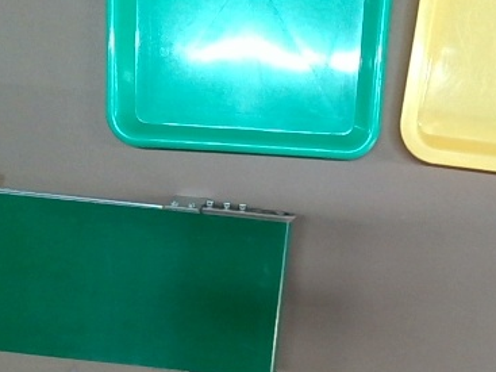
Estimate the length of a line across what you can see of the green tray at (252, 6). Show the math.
True size: about 25.0 cm
Edge pixels: (108, 29), (387, 29)
Size in the image = 387 - 108 = 279 px
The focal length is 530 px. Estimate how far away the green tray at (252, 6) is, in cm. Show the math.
Distance = focal length * true size / size in the image = 530 * 25.0 / 279 = 47.5 cm
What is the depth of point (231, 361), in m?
0.48
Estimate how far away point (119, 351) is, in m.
0.48
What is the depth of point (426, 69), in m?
0.49
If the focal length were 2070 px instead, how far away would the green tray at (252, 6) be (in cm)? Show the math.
Distance = focal length * true size / size in the image = 2070 * 25.0 / 279 = 185.5 cm
